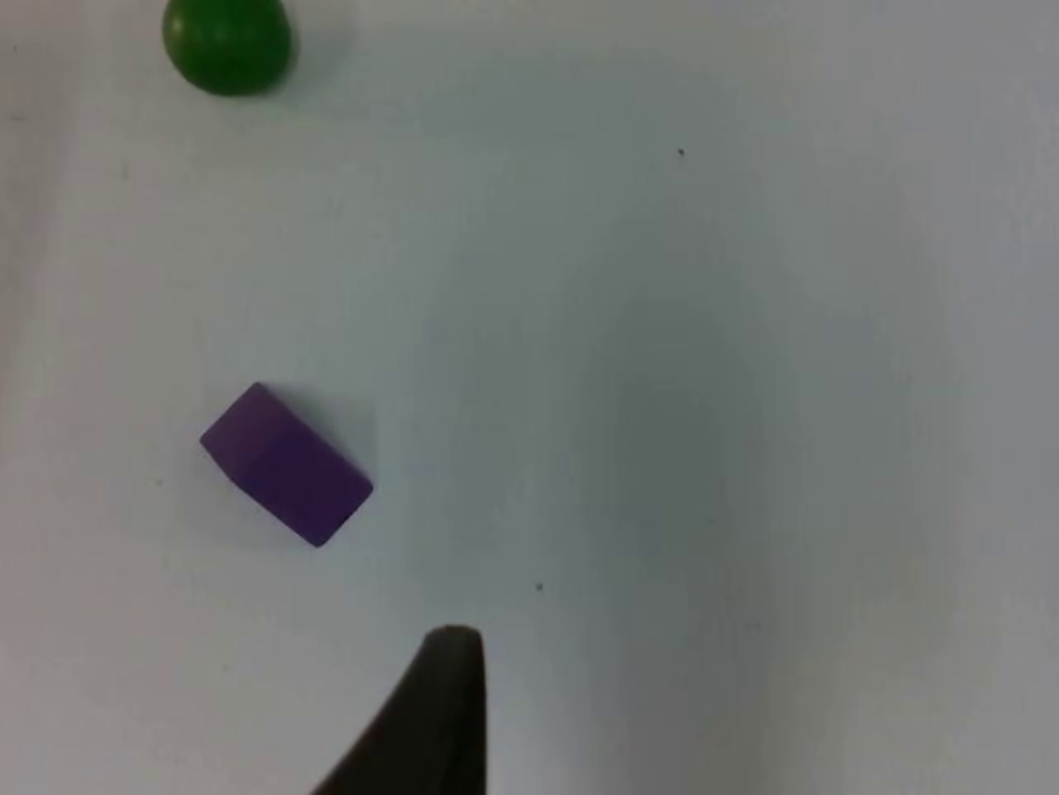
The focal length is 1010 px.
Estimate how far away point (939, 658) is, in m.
0.34
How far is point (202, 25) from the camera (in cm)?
36.6
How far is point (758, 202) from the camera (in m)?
0.38
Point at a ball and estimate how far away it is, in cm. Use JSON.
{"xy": [225, 40], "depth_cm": 36.8}
